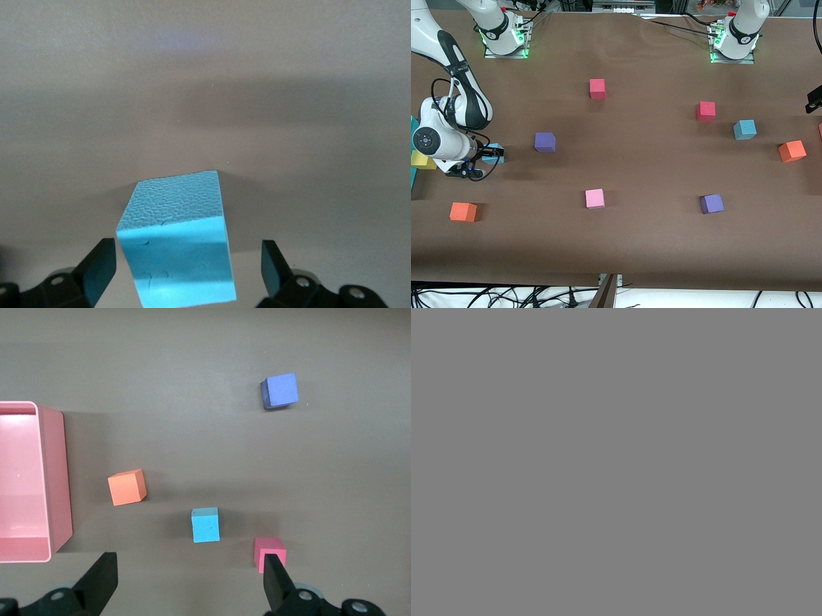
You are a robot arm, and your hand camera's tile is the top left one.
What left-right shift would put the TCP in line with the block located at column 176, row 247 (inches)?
left by 0.2
